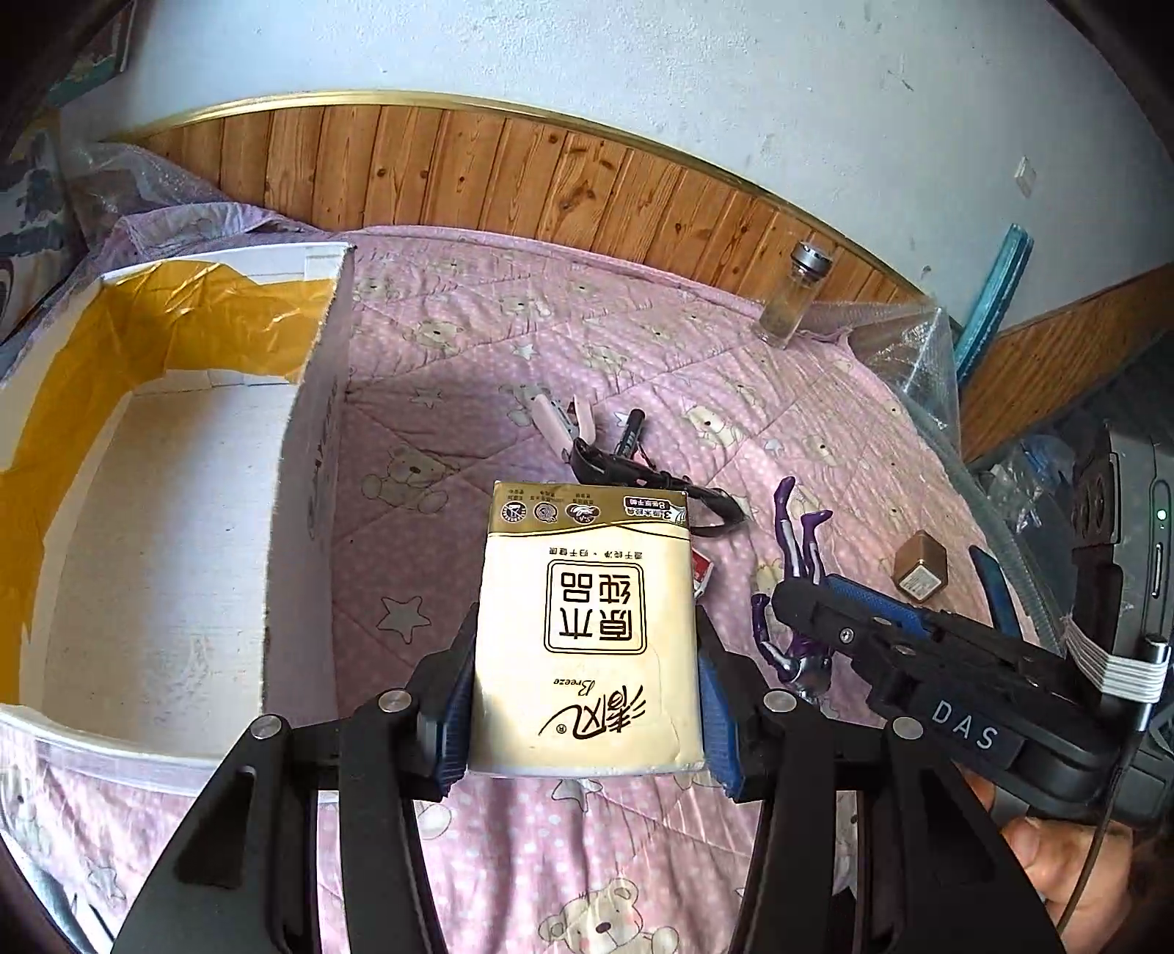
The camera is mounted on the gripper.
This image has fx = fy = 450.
Turning the picture 90 degrees clockwise into portrait, which half would hold the white cardboard box seen at (238, 551), the top or bottom?
=> top
Would taping a card over the right half of the image leave the white cardboard box seen at (238, 551) mostly uncovered?
=> yes
